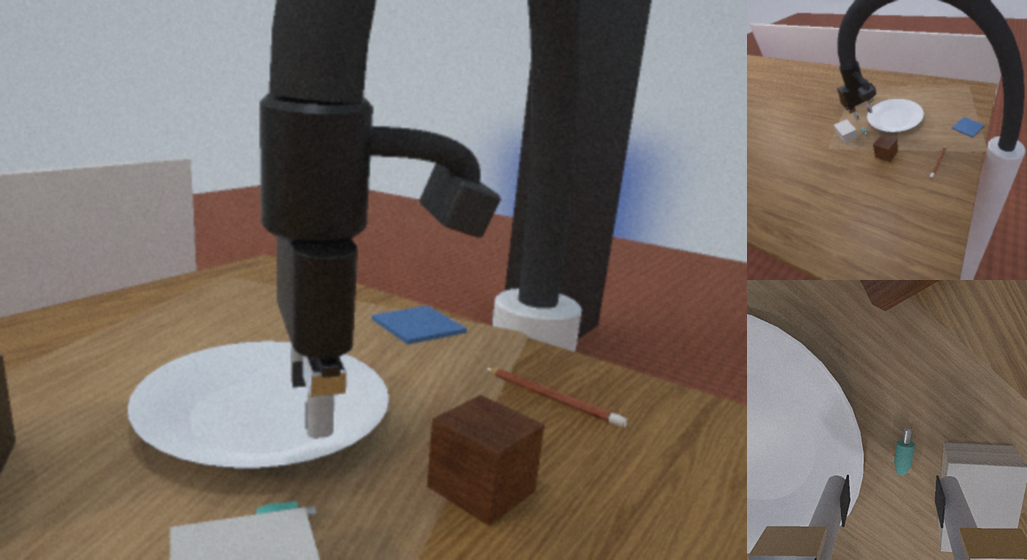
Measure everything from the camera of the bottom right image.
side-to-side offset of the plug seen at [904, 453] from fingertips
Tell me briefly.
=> Close to 8 mm to the right.
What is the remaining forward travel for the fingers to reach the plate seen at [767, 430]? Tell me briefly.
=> 78 mm more.
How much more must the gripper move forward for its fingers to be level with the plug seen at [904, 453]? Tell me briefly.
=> 59 mm ahead.
